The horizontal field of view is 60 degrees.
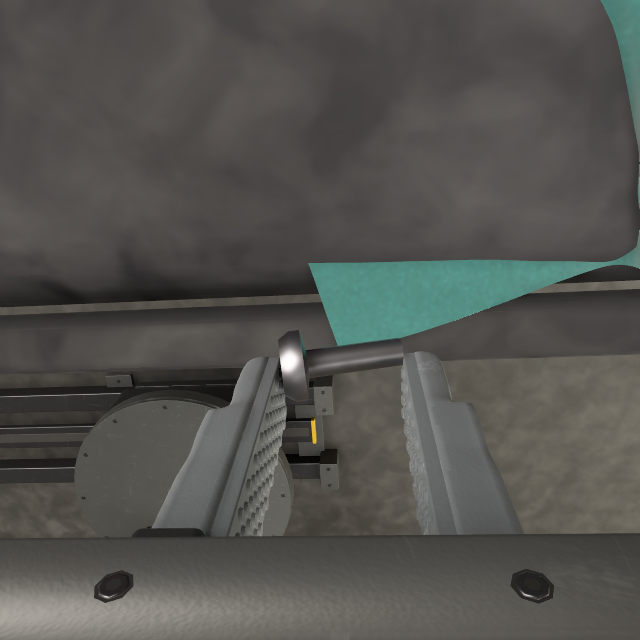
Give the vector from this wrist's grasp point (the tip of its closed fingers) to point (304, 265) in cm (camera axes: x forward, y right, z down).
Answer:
(8.1, -1.4, -4.3)

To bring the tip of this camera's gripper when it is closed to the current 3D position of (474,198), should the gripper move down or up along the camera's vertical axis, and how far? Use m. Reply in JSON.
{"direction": "up", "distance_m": 0.067}

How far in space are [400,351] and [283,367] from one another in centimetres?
3.3

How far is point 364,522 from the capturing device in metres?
1.339

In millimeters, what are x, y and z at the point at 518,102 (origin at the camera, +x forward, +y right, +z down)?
(205, 74, -81)

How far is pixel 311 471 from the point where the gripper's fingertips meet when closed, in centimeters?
113.1

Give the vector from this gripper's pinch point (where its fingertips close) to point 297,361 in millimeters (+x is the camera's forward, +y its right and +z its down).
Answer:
(-17, -13, -8)

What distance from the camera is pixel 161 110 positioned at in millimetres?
214

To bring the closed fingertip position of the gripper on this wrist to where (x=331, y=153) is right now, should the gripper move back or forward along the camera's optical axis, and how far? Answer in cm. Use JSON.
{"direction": "forward", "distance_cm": 5.3}

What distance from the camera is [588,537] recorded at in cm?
7.1

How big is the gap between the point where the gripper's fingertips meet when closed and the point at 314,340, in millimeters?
86

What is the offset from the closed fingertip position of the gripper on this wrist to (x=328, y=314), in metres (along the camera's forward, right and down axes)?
(0.081, -0.003, -0.021)

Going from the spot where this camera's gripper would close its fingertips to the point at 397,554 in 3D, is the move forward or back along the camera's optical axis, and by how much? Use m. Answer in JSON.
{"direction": "back", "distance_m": 0.092}

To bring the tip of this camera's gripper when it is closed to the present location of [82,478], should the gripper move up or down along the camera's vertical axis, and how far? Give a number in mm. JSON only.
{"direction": "down", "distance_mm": 280}

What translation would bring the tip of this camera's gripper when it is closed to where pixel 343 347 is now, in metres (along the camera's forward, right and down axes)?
(-0.008, 0.000, -0.011)

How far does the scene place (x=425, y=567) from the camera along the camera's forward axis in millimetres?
68

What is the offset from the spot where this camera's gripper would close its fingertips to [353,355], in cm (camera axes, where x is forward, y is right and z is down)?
(-1.0, 0.3, -0.9)

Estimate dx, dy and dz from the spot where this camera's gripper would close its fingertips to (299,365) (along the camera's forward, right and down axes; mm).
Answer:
(-17, -12, -7)
